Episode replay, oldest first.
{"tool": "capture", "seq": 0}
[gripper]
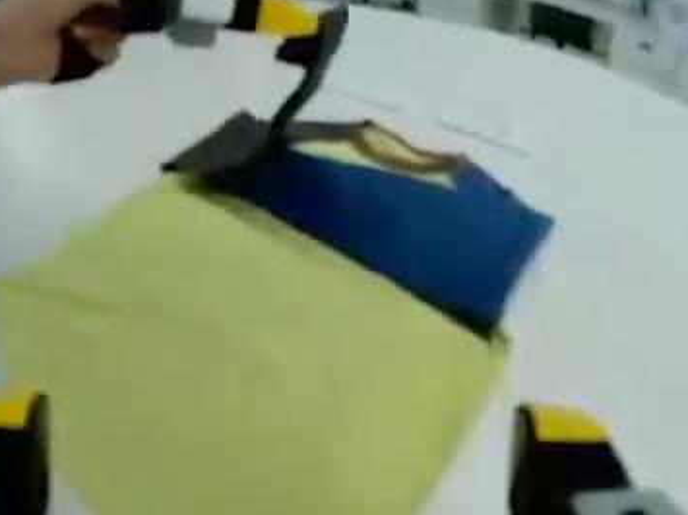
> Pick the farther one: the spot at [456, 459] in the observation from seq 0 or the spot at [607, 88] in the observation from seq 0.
The spot at [607, 88] in the observation from seq 0
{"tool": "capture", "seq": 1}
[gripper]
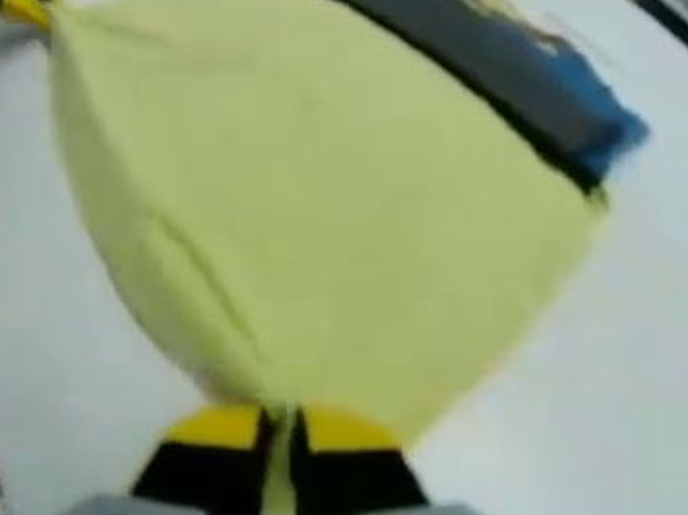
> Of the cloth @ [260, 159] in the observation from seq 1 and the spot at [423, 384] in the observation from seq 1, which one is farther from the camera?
The cloth @ [260, 159] in the observation from seq 1
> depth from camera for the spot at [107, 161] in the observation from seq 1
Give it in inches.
6.2 in
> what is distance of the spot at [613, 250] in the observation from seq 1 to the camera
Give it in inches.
7.0 in
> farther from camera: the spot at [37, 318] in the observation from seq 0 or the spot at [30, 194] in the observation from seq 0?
The spot at [30, 194] in the observation from seq 0
